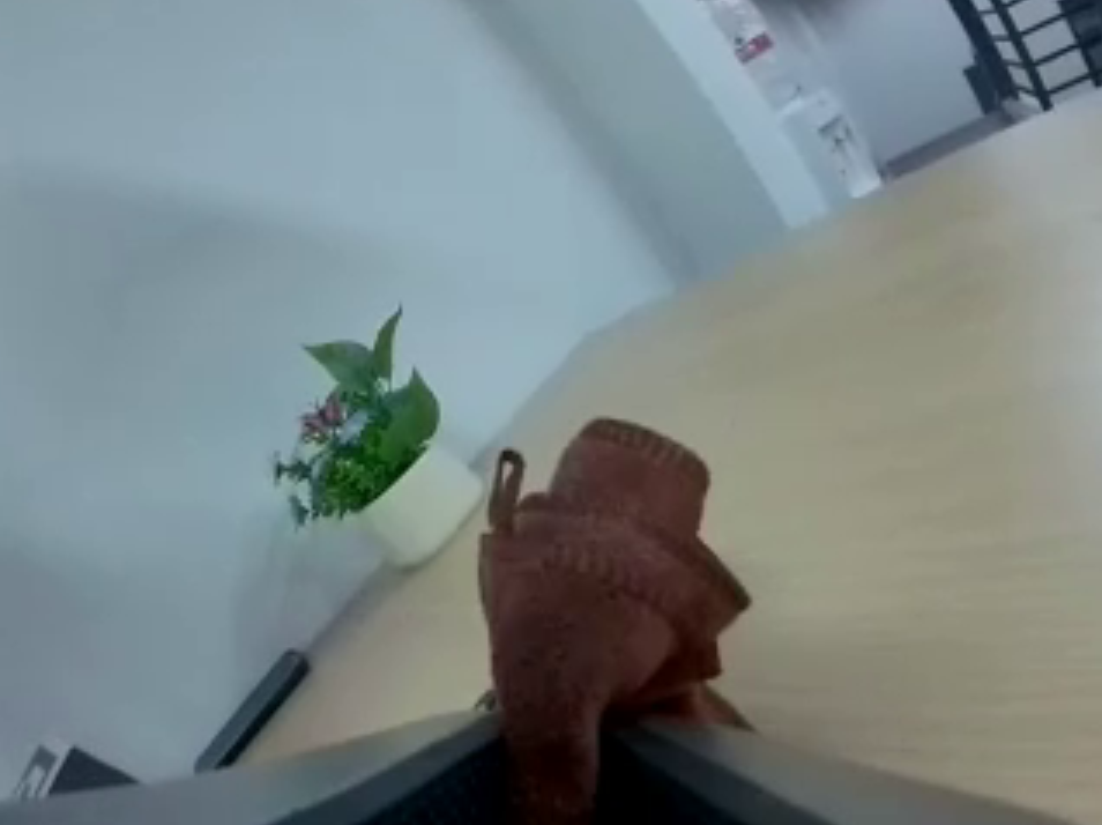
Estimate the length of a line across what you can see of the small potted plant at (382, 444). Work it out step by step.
True size ≈ 15.7 cm
Opposite edges: (290, 488), (438, 419)
Size in the image = sqrt((438 - 290)^2 + (488 - 419)^2) = 163 px
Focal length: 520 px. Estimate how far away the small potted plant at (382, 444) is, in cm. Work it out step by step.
Distance from the camera = focal length * true size / size in the image = 520 * 15.7 / 163 = 50.1 cm
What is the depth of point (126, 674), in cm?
37.6
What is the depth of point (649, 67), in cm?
99.8
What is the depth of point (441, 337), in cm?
70.9
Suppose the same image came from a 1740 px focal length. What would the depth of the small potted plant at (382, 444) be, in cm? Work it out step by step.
Distance from the camera = focal length * true size / size in the image = 1740 * 15.7 / 163 = 167.6 cm
